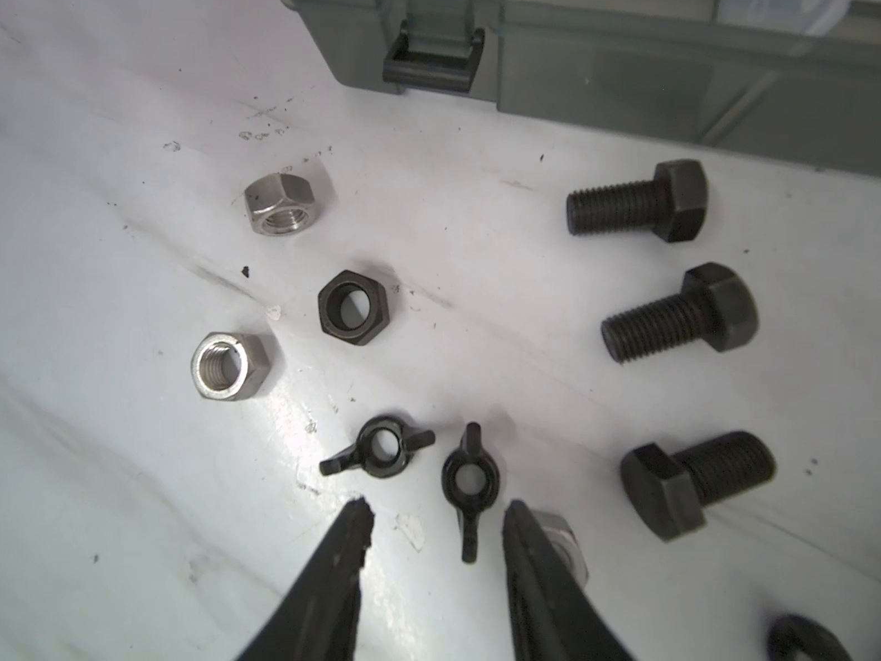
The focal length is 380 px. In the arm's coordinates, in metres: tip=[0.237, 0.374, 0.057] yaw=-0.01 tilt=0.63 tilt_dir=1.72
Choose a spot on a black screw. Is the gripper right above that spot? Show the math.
Black screw: at (710, 310)
Going straight down, the gripper lands at: (439, 477)
Error right in the picture ≈ 0.086 m
Error up in the picture ≈ 0.052 m
Picture right, in the arm's axes = (cos(yaw), sin(yaw)) = (cos(-0.01), sin(-0.01)) = (1.000, -0.010)
Picture up, in the arm's axes = (-sin(yaw), cos(yaw)) = (0.010, 1.000)
Move = error right × picture right + error up × picture up = 0.086 × (1.000, -0.010) + 0.052 × (0.010, 1.000) = (0.087, 0.051) m
Target = tip + move = (0.237, 0.374) + (0.087, 0.051) = (0.324, 0.425) m
Length of the move = √(0.087² + 0.051²) = 0.101 m
Lined up (within 0.02 m)? 0.101 ≥ 0.02, so no
